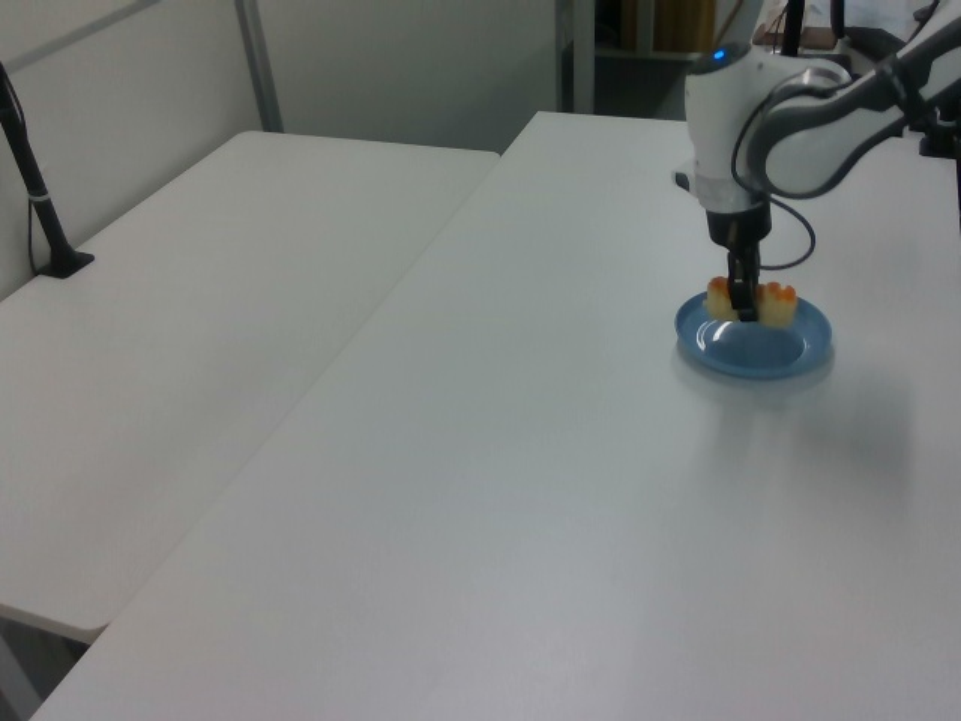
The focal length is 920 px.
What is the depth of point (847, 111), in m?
0.878
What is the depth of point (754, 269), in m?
1.137
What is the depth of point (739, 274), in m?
1.111
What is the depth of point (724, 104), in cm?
98.6
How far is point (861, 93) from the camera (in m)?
0.868
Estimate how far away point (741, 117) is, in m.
0.995
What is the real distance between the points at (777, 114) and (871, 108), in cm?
9.0
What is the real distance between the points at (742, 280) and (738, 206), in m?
0.094
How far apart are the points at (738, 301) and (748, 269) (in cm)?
4.4
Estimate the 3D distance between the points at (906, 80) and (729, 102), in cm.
18.7
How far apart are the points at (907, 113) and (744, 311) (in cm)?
35.7
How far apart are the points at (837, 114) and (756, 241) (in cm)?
23.7
